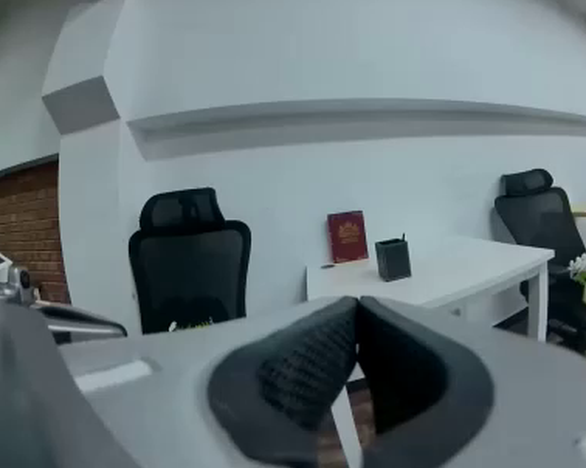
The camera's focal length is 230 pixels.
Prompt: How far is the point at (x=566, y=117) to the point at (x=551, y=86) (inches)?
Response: I get 14.0 in.

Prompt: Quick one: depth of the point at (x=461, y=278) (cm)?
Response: That's 56.1 cm.

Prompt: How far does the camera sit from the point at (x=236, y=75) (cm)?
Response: Approximately 86.4 cm.

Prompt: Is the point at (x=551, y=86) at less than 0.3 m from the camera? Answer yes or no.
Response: no

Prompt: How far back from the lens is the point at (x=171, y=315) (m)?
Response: Roughly 0.908 m from the viewpoint.

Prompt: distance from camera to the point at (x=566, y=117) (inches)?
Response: It's 34.0 in away.

